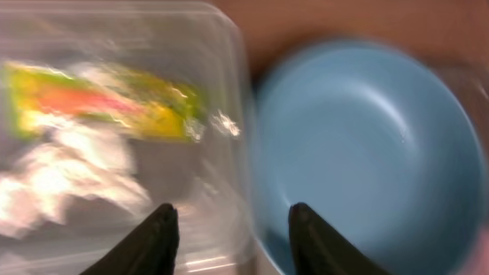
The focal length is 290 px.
Which vertical edge of the picture, right or left, is nearest to the crumpled white tissue at x=61, y=177?
Left
When laying out callouts, which side of the crumpled white tissue at x=61, y=177, left or right, is farther from the gripper?
Left
